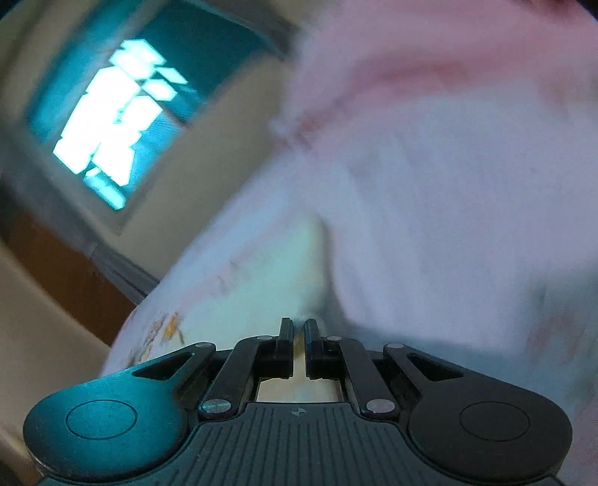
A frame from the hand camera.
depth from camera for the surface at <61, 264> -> 1.687 m.
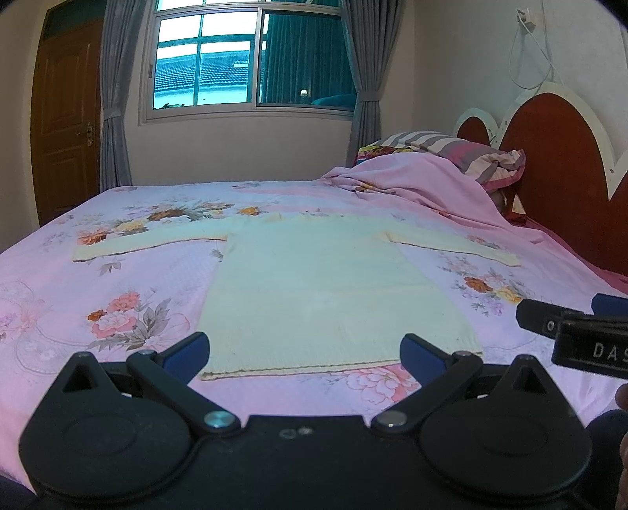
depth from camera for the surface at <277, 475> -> 0.044 m.
